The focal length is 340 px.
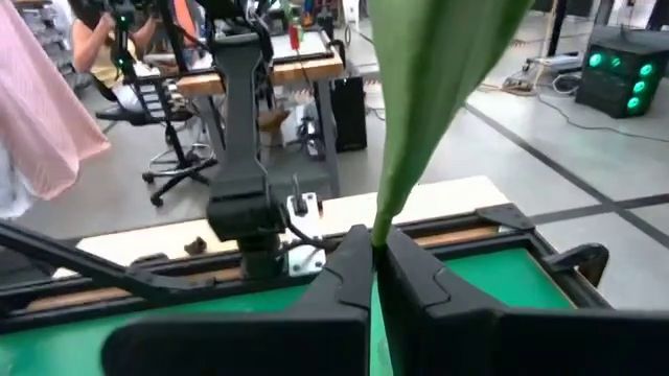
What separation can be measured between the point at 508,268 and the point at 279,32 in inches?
83.16

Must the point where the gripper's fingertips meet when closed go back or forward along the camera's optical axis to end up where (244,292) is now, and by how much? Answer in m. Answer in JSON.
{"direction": "forward", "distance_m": 0.342}

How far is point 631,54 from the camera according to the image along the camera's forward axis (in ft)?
8.865

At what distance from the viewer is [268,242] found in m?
0.431

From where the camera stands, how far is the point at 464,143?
2.722 metres

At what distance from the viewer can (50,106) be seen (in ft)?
9.163

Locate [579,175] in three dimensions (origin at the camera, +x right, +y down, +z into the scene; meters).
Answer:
(1.560, -0.075, 2.138)

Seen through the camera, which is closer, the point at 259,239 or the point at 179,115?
the point at 259,239

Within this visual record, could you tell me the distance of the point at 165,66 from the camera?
69.69 inches

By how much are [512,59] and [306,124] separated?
3.322m

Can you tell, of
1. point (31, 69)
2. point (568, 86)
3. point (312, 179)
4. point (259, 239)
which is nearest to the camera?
point (259, 239)

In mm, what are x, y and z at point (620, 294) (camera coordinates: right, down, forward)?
(1177, 436, 1383)

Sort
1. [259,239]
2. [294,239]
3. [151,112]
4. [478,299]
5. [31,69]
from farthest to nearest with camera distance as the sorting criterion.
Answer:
[31,69] > [151,112] > [294,239] > [259,239] > [478,299]

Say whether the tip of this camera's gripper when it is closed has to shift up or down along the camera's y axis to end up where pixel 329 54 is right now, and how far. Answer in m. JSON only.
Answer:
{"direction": "up", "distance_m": 0.726}

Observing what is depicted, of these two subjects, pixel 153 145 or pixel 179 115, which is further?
pixel 153 145

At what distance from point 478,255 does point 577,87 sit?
3747 mm

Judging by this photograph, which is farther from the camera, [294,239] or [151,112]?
[151,112]

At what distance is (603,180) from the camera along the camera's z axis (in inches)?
81.82

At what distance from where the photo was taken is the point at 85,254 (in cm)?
41.6

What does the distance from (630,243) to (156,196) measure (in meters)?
2.686

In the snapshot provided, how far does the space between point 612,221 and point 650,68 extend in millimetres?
1819

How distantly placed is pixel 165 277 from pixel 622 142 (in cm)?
310.5

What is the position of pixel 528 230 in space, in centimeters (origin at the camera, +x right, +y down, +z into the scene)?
(27.3, 5.9, 47.3)

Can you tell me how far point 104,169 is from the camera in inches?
113.70

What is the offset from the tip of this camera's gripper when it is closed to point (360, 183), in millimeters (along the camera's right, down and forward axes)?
(165, -48, 2143)

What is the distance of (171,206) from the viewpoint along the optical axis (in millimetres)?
2231

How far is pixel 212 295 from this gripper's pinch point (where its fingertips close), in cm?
39.9
